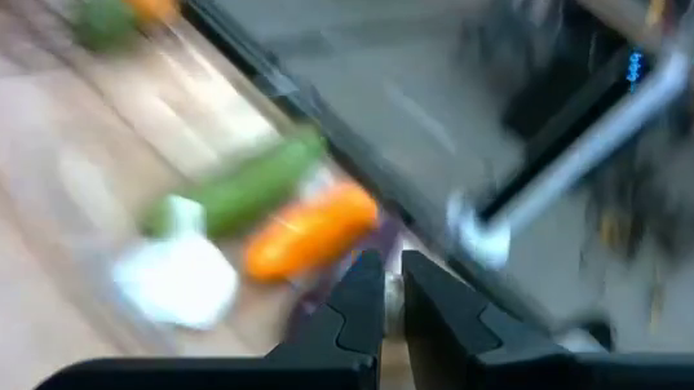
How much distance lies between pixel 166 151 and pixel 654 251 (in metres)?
3.106

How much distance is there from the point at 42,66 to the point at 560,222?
2457 millimetres

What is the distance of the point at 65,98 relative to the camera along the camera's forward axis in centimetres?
32.7

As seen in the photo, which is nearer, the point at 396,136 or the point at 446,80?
the point at 396,136

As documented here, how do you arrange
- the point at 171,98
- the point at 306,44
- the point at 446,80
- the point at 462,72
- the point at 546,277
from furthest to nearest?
the point at 462,72 → the point at 446,80 → the point at 306,44 → the point at 546,277 → the point at 171,98

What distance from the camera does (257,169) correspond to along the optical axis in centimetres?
30.0

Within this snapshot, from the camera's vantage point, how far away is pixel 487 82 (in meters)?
3.052

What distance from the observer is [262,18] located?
7.303 feet

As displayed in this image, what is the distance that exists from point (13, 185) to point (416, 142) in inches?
77.19

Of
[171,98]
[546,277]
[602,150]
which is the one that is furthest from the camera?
[546,277]

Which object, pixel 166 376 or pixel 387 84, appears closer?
pixel 166 376

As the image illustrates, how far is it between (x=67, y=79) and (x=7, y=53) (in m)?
0.044

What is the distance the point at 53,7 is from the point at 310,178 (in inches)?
10.97

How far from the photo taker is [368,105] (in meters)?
2.155

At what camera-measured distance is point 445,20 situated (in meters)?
3.500

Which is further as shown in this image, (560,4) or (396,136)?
(560,4)

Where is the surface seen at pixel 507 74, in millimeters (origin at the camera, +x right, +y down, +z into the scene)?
(1217, -916, 3146)

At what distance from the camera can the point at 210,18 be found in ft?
1.472

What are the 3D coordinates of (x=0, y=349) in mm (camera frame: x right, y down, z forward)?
(-174, 78, 213)

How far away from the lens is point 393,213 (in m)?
0.388

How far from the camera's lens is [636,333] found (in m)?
1.961

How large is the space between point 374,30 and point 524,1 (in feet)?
3.649

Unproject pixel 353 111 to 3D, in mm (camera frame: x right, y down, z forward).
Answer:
(34, -404, 2045)
